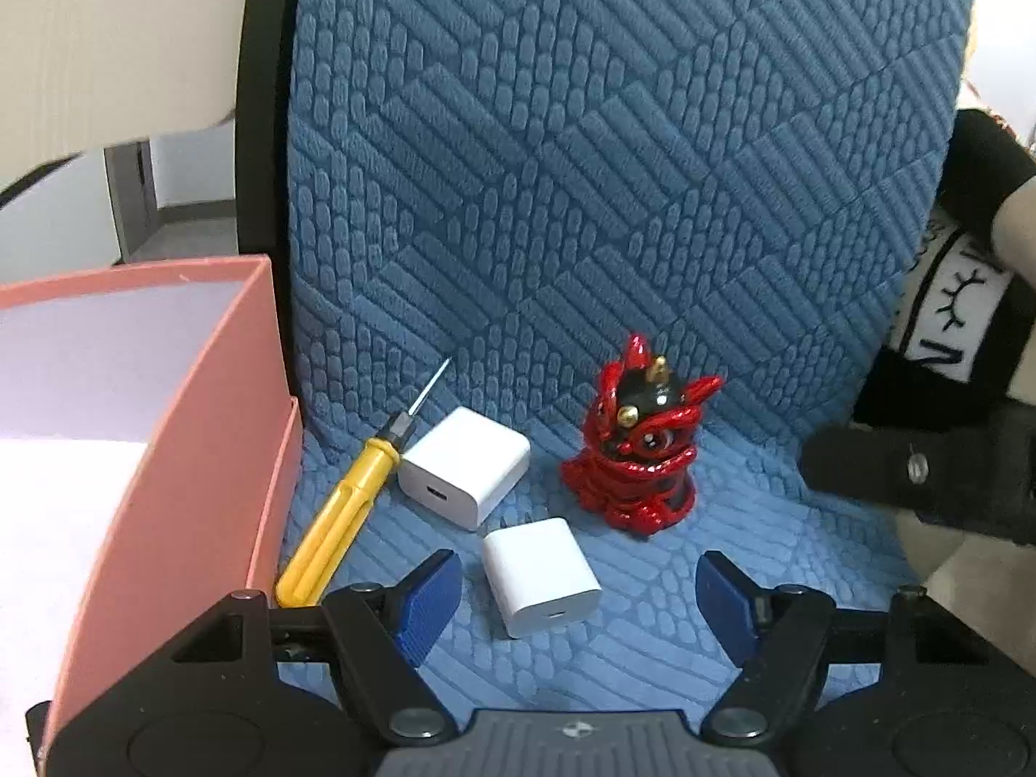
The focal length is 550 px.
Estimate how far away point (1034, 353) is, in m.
0.230
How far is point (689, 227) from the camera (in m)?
0.264
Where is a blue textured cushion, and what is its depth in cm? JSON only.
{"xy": [531, 170], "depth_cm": 23.5}
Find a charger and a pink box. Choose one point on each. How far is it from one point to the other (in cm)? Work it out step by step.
Charger: at (462, 468), depth ~ 26.5 cm
Pink box: at (195, 528), depth ~ 14.6 cm
Offset in the image plane ~ 7.0 cm
Depth offset = 26.5 - 14.6 = 11.9 cm
Straight-line distance = sqrt(offset in the image plane**2 + depth offset**2) = sqrt(7.0**2 + 11.9**2) = 13.8 cm
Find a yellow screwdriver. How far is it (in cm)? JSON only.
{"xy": [345, 511], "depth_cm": 23.4}
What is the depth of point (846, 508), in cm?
31.5
